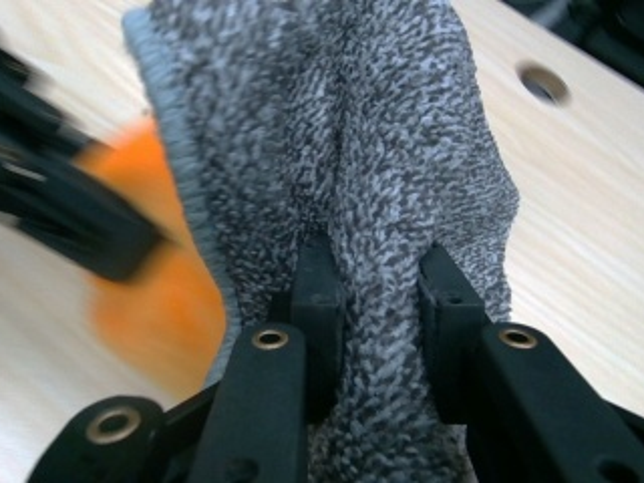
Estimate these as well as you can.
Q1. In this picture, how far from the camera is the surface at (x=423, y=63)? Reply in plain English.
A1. 0.090 m or so.

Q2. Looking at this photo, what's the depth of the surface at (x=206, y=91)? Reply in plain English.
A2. About 0.084 m from the camera.

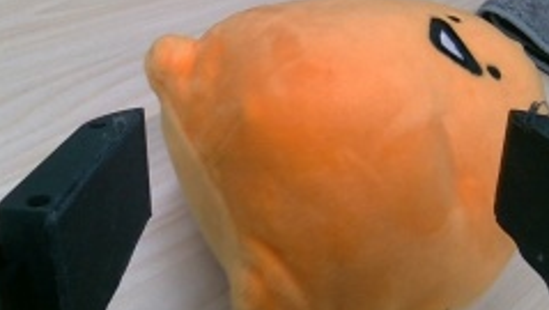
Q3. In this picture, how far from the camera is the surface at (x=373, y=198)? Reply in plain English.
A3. 0.135 m or so.

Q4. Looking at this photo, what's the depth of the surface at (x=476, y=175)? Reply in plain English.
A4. About 0.148 m from the camera.

